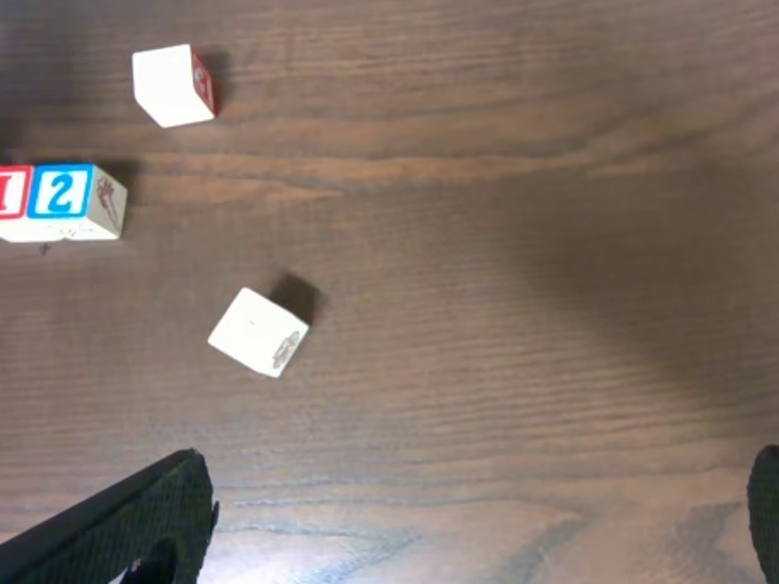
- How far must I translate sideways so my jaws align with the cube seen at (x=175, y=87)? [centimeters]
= left by 15.8
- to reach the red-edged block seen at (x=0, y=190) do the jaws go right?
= No
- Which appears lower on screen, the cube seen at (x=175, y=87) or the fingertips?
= The fingertips
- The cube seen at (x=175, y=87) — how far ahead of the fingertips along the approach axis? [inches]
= 9.2
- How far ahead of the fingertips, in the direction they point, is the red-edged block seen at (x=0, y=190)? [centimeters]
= 19.4
